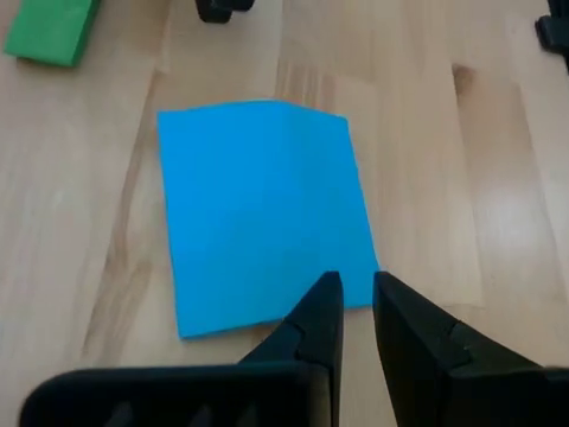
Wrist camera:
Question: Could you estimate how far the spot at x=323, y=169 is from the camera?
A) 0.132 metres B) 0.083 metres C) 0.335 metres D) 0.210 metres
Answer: A) 0.132 metres

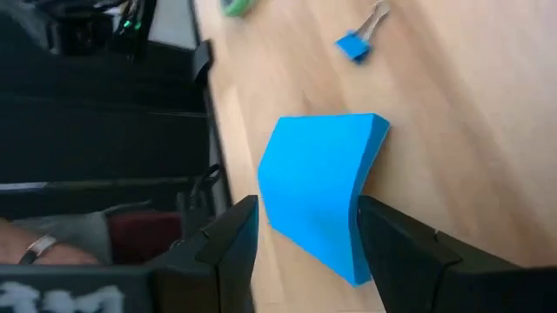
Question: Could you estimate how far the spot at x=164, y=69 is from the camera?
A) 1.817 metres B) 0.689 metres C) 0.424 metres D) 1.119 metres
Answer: A) 1.817 metres

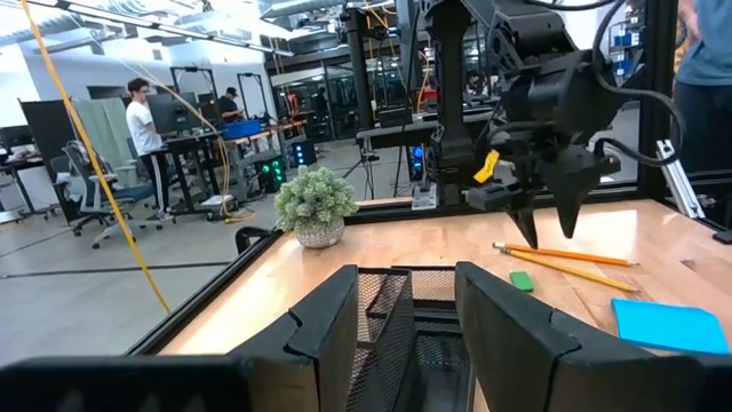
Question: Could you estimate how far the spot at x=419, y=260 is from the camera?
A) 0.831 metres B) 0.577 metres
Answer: B) 0.577 metres

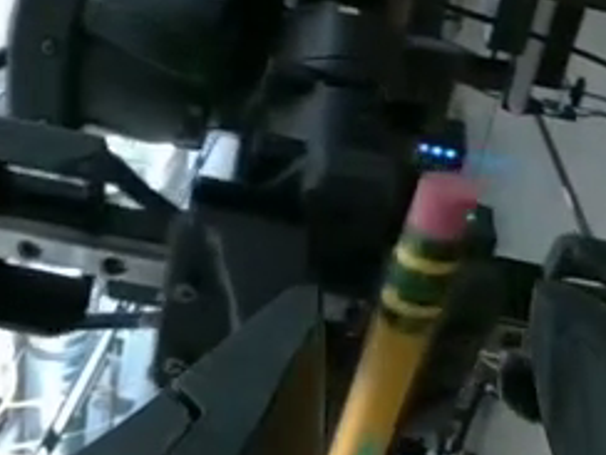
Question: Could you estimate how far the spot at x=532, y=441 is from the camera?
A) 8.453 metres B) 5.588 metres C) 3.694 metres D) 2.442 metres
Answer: C) 3.694 metres

